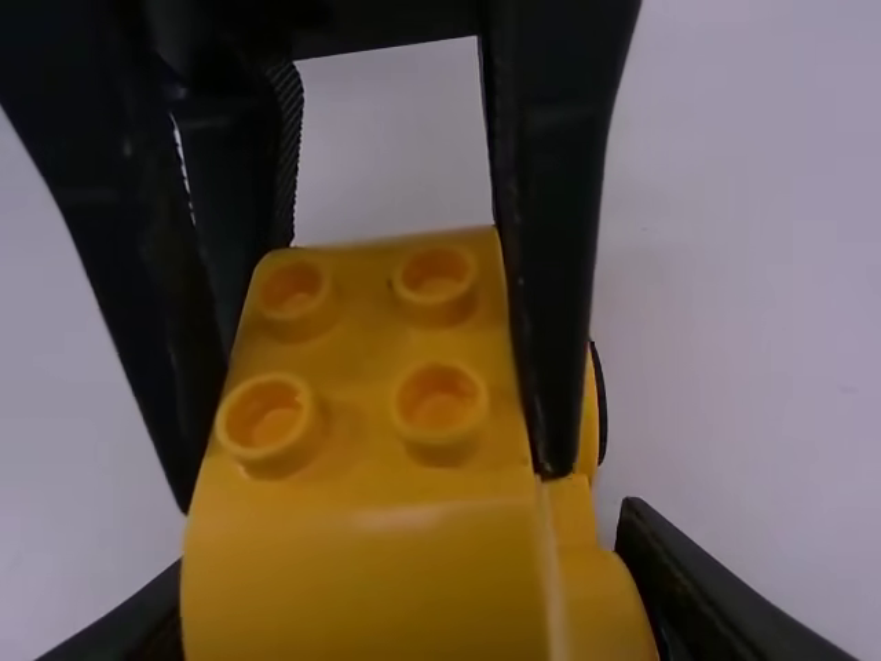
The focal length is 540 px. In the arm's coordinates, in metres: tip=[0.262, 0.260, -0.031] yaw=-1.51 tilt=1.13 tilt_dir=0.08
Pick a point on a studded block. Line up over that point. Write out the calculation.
Studded block: at (365, 358)
Going straight down, the gripper lands at: (446, 534)
Offset right in the image ≈ -0.007 m
Offset up in the image ≈ 0.004 m
Image right, in the arm's axes = (cos(yaw), sin(yaw)) = (cos(-1.51), sin(-1.51)) = (0.061, -0.998)
Image up, in the arm's axes = (-sin(yaw), cos(yaw)) = (0.998, 0.061)
Move = offset right × image right + offset up × image up = -0.007 × (0.061, -0.998) + 0.004 × (0.998, 0.061) = (0.004, 0.007) m
New position = tip + move = (0.262, 0.260) + (0.004, 0.007) = (0.266, 0.267) m
Distance to move = √(0.004² + 0.007²) = 0.008 m
Lined up before the move (within 0.02 m)? 0.008 < 0.02, so yes
